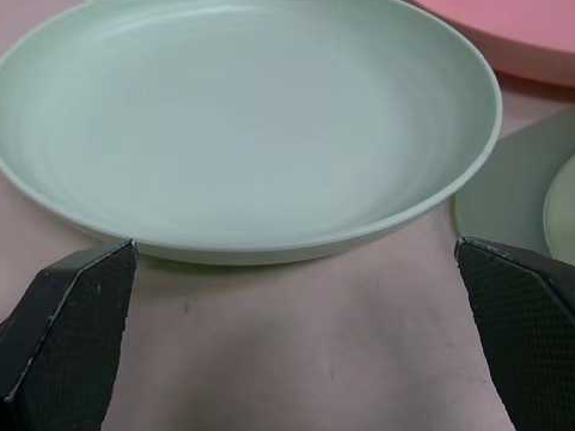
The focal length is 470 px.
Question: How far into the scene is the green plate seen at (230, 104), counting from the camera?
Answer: Approx. 20.3 centimetres.

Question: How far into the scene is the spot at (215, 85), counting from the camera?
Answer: Approx. 21.2 centimetres.

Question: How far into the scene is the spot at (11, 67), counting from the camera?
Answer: Approx. 17.8 centimetres.

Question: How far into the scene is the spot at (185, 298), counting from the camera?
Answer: Approx. 13.7 centimetres.

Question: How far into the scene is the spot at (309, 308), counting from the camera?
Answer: Approx. 13.8 centimetres.

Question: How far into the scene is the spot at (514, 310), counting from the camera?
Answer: Approx. 8.5 centimetres.

